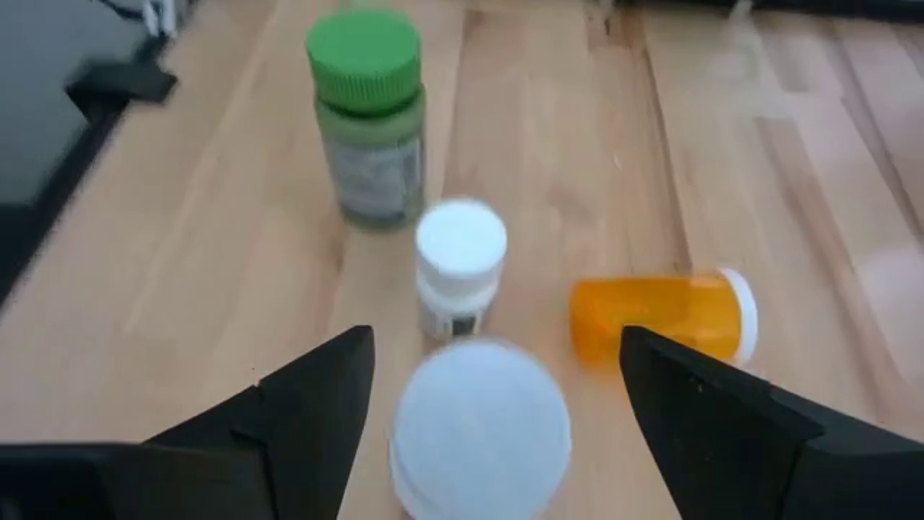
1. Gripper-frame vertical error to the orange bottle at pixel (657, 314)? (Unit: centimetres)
down by 3.5 centimetres
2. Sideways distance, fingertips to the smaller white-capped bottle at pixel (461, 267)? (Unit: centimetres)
left by 1.0 centimetres
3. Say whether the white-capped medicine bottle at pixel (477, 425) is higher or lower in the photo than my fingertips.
lower
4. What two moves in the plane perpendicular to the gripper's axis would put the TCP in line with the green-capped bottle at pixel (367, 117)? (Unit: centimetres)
left by 4.8 centimetres, up by 4.4 centimetres
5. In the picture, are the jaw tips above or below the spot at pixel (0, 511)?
above
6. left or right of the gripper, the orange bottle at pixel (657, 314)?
right
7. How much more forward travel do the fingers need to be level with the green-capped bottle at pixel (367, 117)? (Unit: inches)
3.9 inches
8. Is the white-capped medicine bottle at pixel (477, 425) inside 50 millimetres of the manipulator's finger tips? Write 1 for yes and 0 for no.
1
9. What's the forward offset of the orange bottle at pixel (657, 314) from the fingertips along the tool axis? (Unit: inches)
3.2 inches
